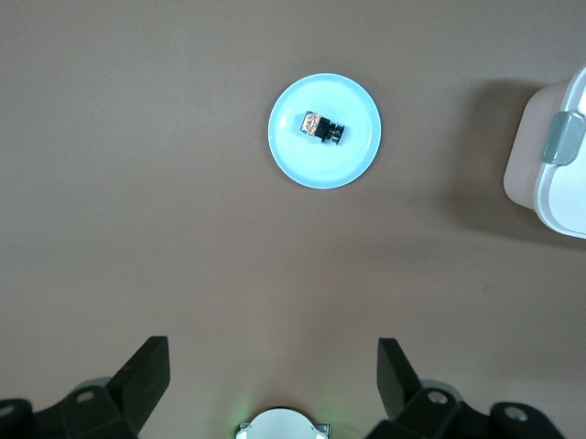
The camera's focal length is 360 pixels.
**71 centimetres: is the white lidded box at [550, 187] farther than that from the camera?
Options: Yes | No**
No

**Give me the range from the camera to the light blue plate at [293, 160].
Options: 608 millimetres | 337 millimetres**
608 millimetres

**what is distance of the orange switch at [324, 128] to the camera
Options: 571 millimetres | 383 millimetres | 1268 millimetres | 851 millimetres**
571 millimetres

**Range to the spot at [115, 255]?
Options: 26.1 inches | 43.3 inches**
26.1 inches

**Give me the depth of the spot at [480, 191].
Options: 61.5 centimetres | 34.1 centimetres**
61.5 centimetres

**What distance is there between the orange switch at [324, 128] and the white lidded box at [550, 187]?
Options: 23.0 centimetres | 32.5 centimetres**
32.5 centimetres

